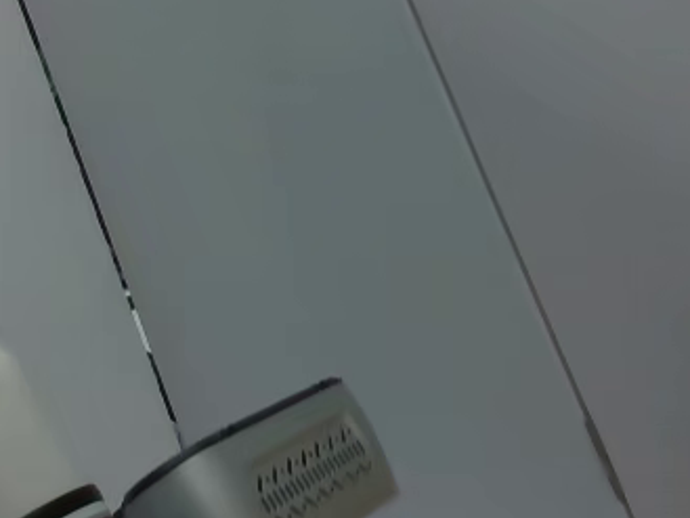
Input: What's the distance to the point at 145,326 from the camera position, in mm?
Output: 1046 mm or so.
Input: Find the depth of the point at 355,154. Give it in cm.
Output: Maybe 81.9 cm.
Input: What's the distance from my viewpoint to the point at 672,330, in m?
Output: Somewhere near 0.671 m.
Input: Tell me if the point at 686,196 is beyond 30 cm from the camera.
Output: yes
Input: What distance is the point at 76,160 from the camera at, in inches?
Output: It's roughly 42.2 in from the lens.
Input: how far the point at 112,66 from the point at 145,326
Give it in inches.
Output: That's roughly 8.5 in.
